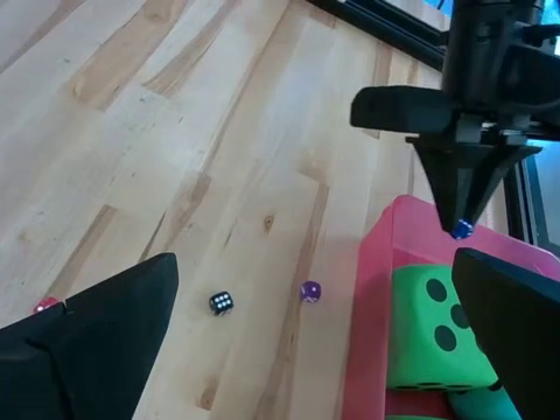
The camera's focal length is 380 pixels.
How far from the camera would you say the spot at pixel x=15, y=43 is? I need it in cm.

34.2 cm.

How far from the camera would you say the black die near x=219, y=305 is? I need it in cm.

27.8 cm.

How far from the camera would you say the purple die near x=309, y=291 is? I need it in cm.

31.0 cm.

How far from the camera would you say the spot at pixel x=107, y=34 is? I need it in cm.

38.5 cm.

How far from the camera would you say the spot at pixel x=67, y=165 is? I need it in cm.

30.4 cm.

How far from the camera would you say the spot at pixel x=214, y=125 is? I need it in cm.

37.3 cm.

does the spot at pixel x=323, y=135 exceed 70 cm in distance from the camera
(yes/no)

No.

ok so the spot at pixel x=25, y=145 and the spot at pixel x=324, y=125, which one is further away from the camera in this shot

The spot at pixel x=324, y=125.

